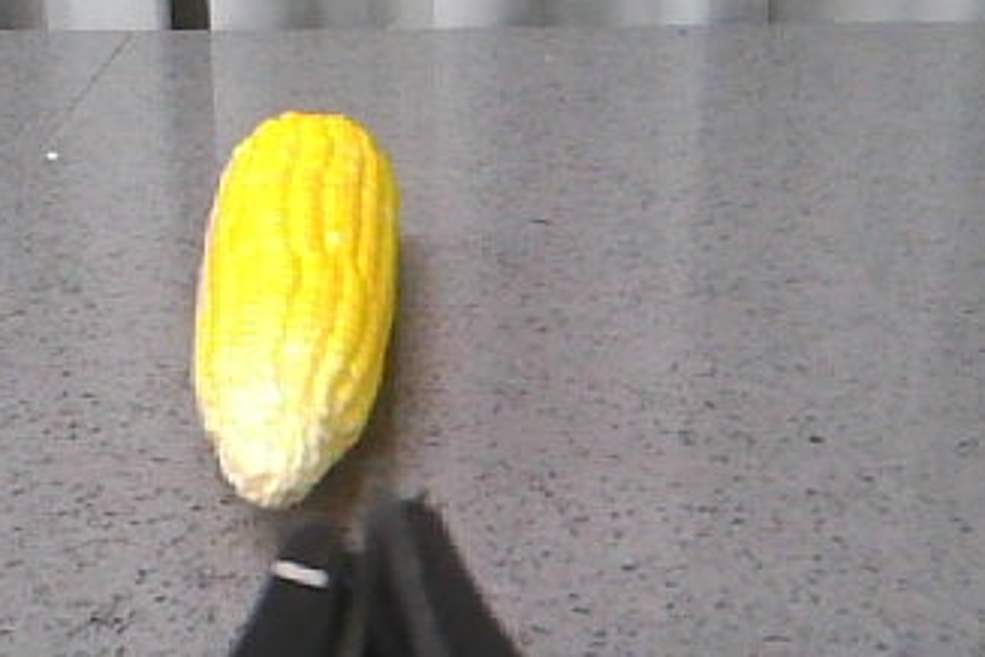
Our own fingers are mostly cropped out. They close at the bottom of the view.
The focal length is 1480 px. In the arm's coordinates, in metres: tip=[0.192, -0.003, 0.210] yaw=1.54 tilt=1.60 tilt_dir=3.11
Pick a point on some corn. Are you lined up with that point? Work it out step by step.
Corn: at (293, 293)
Spot straight below the gripper: below the picture
Offset right in the picture ≈ -0.018 m
Offset up in the picture ≈ 0.209 m
Picture right, in the arm's axes = (cos(yaw), sin(yaw)) = (cos(1.54), sin(1.54)) = (0.031, 1.000)
Picture up, in the arm's axes = (-sin(yaw), cos(yaw)) = (-1.000, 0.031)
Move = offset right × picture right + offset up × picture up = -0.018 × (0.031, 1.000) + 0.209 × (-1.000, 0.031) = (-0.210, -0.012) m
Goal = tip + move = (0.192, -0.003) + (-0.210, -0.012) = (-0.018, -0.015) m
Length of the move = √((-0.210)² + (-0.012)²) = 0.210 m
Lined up (within 0.02 m)? 0.210 ≥ 0.02, so no
